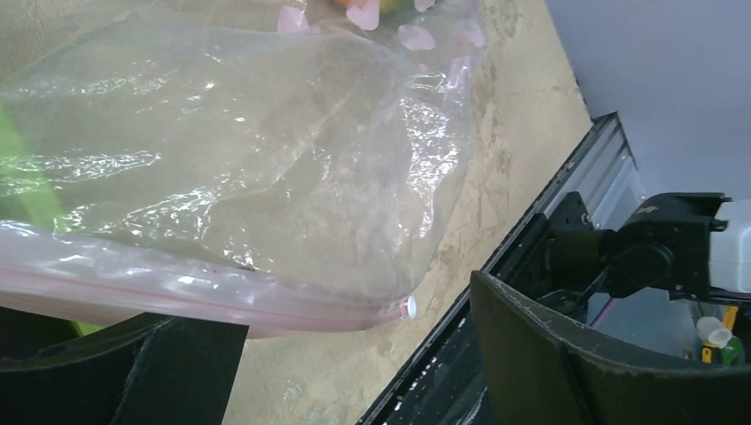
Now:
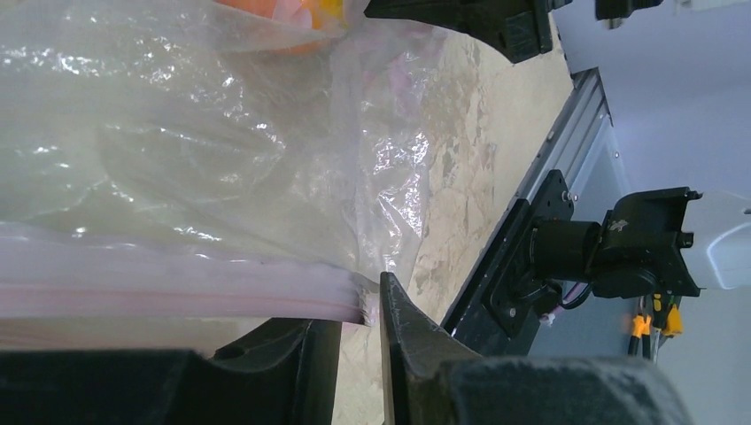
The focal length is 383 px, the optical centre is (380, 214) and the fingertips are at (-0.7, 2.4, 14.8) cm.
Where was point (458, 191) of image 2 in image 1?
[471, 185]
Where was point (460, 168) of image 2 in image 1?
[474, 164]
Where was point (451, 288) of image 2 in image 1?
[461, 276]
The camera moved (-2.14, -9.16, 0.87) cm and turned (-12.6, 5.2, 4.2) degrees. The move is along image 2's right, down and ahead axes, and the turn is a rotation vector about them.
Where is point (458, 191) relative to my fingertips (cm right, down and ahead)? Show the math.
Match in image 1: (471, 185)
Lens distortion: small
With the camera's turn undone = (471, 185) rotated by (12.6, -5.2, -4.2) degrees = (432, 93)
Parallax in y = 93 - 191 = -98 px
Pixels from centre = 93 - 214 = -121 px
Depth = (focal length · move down - pixels from centre · move ahead) / parallax = (383 · (-9.16) - (-121) · 0.87) / (-98) = (-3508.28 - (-105.27)) / (-98) = -3403.01 / (-98) = 34.7 cm
Right of the camera = (x - centre x) · depth / focal length = (458 - 380) · 34.7 / 383 = 7.1 cm
Down from the camera = (y - centre y) · depth / focal length = (191 - 214) · 34.7 / 383 = -2.1 cm
Offset = (right, down, depth) - fingertips = (7.1, -2.1, 34.7) - (-0.7, 2.4, 14.8) = (7.8, -4.5, 19.9) cm
Between the fingers? no
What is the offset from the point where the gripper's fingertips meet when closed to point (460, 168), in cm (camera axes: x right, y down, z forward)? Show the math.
Match in image 1: (474, 164)
Lens distortion: small
With the camera's turn undone = (474, 164) rotated by (12.6, -5.2, -4.2) degrees = (435, 70)
Parallax in y = 70 - 168 = -98 px
Pixels from centre = 70 - 214 = -144 px
Depth = (focal length · move down - pixels from centre · move ahead) / parallax = (383 · (-9.16) - (-144) · 0.87) / (-98) = (-3508.28 - (-125.28)) / (-98) = -3383 / (-98) = 34.5 cm
Right of the camera = (x - centre x) · depth / focal length = (460 - 380) · 34.5 / 383 = 7.2 cm
Down from the camera = (y - centre y) · depth / focal length = (168 - 214) · 34.5 / 383 = -4.1 cm
Offset = (right, down, depth) - fingertips = (7.2, -4.1, 34.5) - (-0.7, 2.4, 14.8) = (7.9, -6.5, 19.7) cm
Between the fingers? no
